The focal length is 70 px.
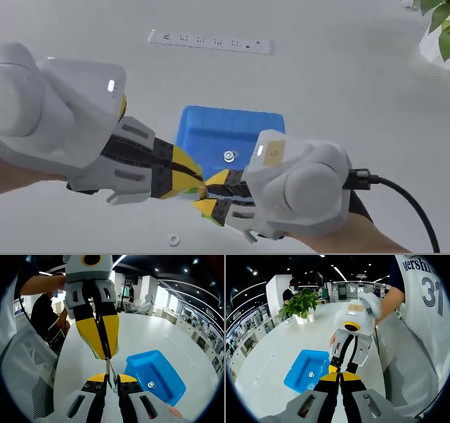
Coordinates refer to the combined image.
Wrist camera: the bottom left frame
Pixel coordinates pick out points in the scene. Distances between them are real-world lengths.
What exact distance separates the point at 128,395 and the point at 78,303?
11.2 cm

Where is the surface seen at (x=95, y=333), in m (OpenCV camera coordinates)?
(-0.018, -0.008, 0.075)

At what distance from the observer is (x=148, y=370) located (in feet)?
0.655

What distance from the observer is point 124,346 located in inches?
11.39

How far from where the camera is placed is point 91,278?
0.292ft

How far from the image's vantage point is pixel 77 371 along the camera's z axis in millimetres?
181

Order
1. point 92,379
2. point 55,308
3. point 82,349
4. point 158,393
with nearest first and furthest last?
point 92,379 → point 158,393 → point 82,349 → point 55,308

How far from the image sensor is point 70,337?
0.303 m

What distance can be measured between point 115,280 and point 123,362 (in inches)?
168.23

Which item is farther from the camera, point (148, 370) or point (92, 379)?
point (148, 370)

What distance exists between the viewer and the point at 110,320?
8.2 centimetres

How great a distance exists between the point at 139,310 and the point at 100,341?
226.9 centimetres

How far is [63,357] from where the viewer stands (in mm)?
207

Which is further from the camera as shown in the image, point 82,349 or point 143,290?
point 143,290

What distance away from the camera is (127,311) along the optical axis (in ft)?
6.948

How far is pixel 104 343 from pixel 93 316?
0.032 m

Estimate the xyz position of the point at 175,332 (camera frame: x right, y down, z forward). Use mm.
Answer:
(579, -72, 504)
